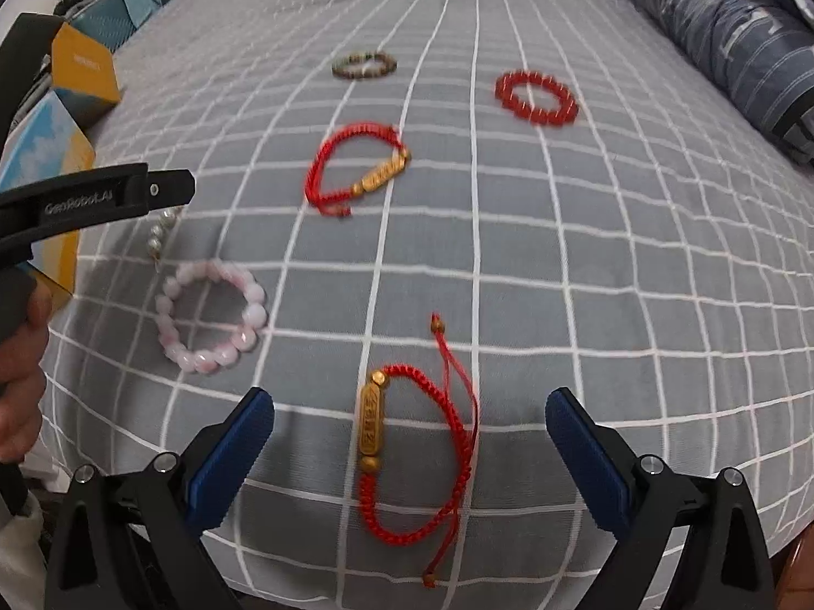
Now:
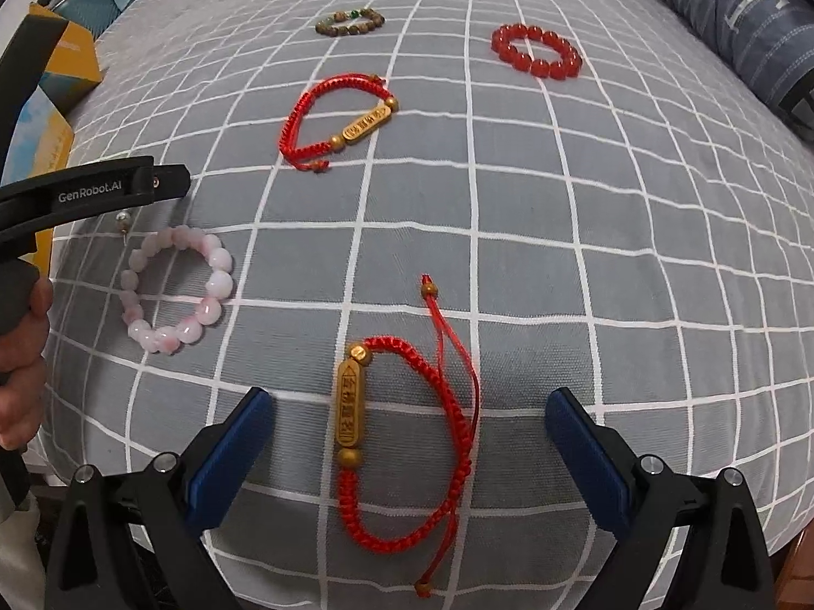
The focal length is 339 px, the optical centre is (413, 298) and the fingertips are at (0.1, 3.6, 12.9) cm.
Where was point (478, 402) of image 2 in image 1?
[477, 419]
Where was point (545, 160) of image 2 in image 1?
[540, 208]
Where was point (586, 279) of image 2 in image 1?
[572, 315]
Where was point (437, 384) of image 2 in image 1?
[444, 404]
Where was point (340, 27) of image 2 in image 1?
[356, 70]
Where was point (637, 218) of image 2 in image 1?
[621, 258]
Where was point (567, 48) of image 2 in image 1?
[565, 95]
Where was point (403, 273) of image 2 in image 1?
[415, 311]
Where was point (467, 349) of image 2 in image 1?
[469, 376]
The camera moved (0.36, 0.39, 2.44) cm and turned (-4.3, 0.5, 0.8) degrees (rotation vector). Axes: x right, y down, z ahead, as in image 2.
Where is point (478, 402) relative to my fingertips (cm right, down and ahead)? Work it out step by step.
Same point in image 1: (477, 419)
Lens distortion: too large to triangulate
Depth by eye ≈ 11.3 cm
Right of the camera ≈ 2.3 cm
Down from the camera ≈ 3.6 cm
From the fingertips = (right, down, depth) − fingertips = (2.3, 3.6, 11.3) − (0.1, 3.6, 12.9) = (2.2, 0.0, -1.6) cm
Between the fingers? maybe
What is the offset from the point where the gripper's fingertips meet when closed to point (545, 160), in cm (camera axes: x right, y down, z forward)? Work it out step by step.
Same point in image 1: (540, 208)
Lens distortion: too large to triangulate
Depth by eye ≈ 15.2 cm
Right of the camera ≈ 6.7 cm
Down from the camera ≈ -7.0 cm
From the fingertips = (right, down, depth) − fingertips = (6.7, -7.0, 15.2) − (0.1, 3.6, 12.9) = (6.6, -10.6, 2.3) cm
Between the fingers? no
